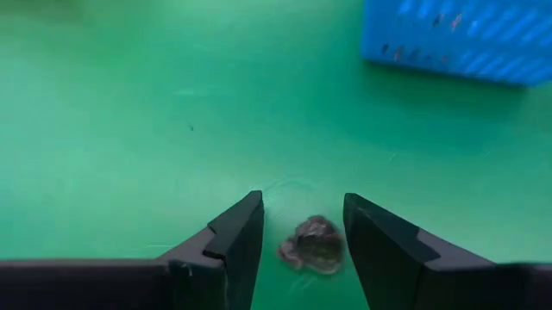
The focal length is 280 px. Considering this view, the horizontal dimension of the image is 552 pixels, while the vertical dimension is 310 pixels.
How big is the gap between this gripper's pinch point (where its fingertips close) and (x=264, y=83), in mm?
66

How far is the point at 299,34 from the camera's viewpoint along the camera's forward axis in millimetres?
152

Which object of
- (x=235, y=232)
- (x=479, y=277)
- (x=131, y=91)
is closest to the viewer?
(x=479, y=277)

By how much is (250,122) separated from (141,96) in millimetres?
59

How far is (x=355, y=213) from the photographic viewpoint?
0.292 ft

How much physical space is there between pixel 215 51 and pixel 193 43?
0.014 m

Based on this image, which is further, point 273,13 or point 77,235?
point 273,13

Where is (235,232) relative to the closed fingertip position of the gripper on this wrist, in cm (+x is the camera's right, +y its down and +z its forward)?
(-2.2, 0.1, -3.8)

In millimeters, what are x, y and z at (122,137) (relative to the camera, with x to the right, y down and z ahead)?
(-74, -9, 133)

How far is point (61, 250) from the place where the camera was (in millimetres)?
113

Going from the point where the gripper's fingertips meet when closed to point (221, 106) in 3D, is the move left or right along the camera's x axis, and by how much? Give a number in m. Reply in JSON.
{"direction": "left", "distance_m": 0.039}

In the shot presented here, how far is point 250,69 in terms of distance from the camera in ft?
0.474

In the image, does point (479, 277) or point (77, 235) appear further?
point (77, 235)

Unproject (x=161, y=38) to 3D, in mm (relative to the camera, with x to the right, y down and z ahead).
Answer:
(-66, -66, 156)

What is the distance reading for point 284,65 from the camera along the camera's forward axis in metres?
0.144

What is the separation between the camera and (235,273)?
6.7 cm

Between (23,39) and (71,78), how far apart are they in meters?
0.047

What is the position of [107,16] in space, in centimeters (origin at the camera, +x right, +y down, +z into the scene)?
(-10.2, -8.3, 16.5)

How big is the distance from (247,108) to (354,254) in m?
0.080

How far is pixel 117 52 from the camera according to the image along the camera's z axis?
0.153 meters

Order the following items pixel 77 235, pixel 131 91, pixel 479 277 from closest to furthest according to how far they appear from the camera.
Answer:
1. pixel 479 277
2. pixel 77 235
3. pixel 131 91

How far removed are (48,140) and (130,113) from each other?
0.040m

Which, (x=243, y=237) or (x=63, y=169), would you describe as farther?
(x=63, y=169)

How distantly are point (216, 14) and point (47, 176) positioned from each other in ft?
0.393

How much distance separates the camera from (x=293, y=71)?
0.467 ft

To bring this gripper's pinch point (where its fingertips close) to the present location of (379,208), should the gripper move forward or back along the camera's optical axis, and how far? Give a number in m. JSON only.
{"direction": "back", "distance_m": 0.021}

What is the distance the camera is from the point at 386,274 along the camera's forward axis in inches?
2.77
